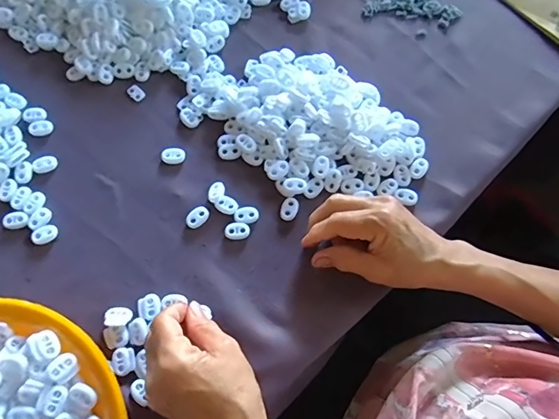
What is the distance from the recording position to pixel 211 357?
31.1cm

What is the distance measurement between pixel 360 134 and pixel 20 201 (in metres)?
0.33

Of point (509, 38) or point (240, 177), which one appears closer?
point (240, 177)

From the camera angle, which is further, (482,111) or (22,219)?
(482,111)

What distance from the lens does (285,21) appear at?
497 millimetres

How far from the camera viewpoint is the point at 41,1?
48.9cm

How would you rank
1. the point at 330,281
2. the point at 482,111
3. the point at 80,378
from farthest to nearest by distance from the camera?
the point at 482,111
the point at 330,281
the point at 80,378

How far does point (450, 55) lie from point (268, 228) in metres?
0.28

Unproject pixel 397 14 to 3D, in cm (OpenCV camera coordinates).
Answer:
(13.5, -22.3, 49.7)

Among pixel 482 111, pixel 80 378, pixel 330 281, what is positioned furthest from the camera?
pixel 482 111

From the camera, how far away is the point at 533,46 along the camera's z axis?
1.577 ft

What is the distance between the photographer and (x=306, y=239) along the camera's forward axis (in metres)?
0.38

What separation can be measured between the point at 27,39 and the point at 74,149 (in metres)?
0.15

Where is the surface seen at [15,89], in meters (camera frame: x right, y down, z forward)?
(-0.276, -0.126, 0.464)

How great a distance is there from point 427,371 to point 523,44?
375 millimetres

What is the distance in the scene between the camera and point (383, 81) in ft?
1.53

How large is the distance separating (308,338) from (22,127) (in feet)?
1.16

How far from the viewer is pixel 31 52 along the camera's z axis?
0.48 m

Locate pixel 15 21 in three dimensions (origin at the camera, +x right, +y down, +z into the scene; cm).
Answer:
(-29.0, -20.7, 48.9)

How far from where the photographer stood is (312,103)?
0.44 metres

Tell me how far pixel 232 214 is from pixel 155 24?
0.740 feet

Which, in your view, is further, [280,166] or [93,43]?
[93,43]

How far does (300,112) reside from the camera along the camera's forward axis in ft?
1.43
